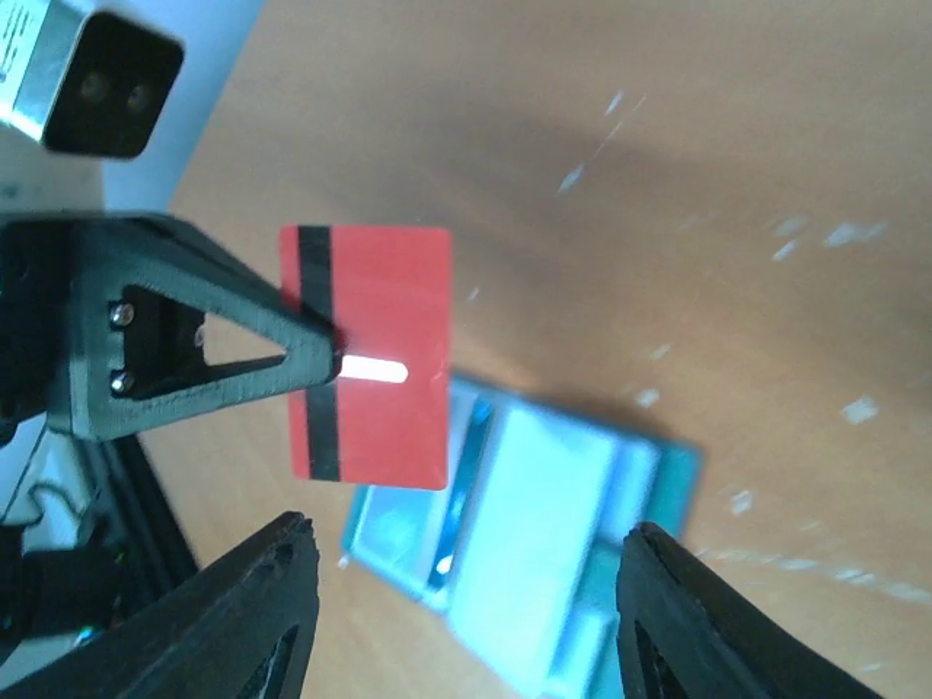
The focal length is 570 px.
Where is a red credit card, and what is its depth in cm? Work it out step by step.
Position in the image: (370, 425)
Edge pixels: (365, 226), (365, 482)
Span in the image = 482 − 226 = 256 px
Actual span ≈ 8.1 cm
Depth = focal length × actual span / span in the image = 570 × 8.1 / 256 = 18.0 cm
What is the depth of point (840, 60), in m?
0.202
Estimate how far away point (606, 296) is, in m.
0.239
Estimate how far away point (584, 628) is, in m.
0.197
